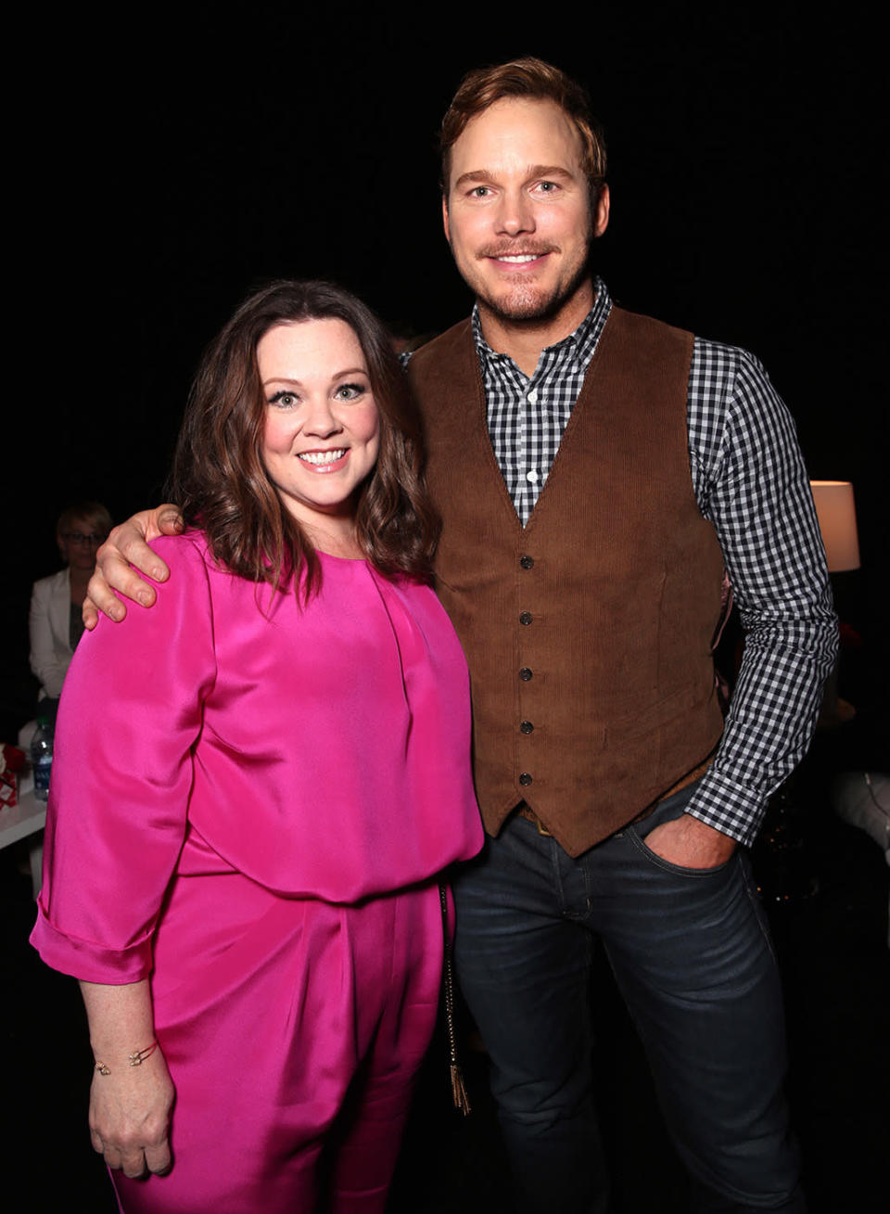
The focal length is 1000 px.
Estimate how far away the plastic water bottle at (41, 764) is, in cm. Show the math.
Endpoints: (43, 718), (42, 800)
Physical span ≈ 26.3 cm
Span in pixels = √((43 − 42)² + (800 − 718)²) = 82 px
Distance from the camera = focal length × physical span / span in pixels = 1000 × 26.3 / 82 = 320.7 cm
